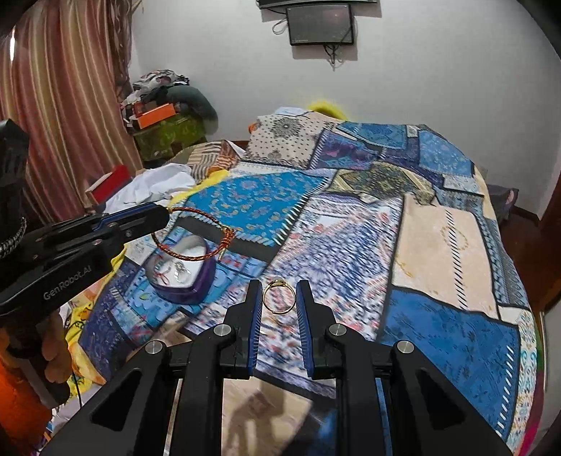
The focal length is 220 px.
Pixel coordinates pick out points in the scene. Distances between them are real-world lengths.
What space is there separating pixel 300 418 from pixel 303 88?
1.575 meters

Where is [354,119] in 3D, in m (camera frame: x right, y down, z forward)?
(0.490, -0.722, 1.299)

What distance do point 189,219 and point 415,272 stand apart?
358 mm

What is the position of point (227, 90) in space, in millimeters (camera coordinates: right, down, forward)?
(-392, -1045, 1430)

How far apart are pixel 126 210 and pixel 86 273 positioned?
0.268 feet

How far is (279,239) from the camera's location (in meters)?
0.330

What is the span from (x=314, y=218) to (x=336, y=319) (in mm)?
194

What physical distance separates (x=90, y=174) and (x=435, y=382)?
199.0 cm

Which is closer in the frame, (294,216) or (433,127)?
(294,216)

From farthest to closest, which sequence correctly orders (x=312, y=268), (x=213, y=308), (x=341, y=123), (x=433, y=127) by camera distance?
(x=433, y=127)
(x=341, y=123)
(x=312, y=268)
(x=213, y=308)

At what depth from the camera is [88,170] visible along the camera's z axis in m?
1.211

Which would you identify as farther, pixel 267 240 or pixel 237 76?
pixel 237 76

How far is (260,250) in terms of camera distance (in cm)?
31.8

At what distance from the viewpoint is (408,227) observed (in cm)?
27.3

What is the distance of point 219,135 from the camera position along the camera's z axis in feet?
5.679

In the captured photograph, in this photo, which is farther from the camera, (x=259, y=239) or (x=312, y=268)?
(x=259, y=239)

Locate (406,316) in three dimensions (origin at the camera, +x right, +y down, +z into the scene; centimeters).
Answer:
(11.6, 8.1, 17.0)

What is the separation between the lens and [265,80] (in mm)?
1302

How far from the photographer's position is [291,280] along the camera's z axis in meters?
0.225

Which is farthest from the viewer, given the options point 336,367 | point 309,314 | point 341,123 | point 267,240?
point 341,123

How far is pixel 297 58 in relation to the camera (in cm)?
113.4

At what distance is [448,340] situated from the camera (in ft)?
0.457

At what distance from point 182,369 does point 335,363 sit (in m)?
0.053
